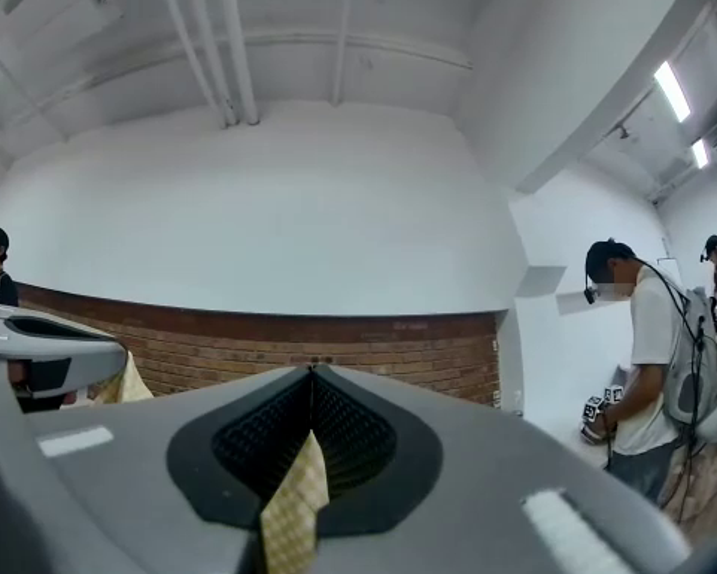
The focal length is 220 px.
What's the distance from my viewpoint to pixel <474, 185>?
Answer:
1.46 m
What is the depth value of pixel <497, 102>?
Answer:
1.15 m
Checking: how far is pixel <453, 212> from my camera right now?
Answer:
1.36 m
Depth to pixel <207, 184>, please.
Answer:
1.09 m
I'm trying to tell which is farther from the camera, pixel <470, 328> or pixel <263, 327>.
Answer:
pixel <470, 328>
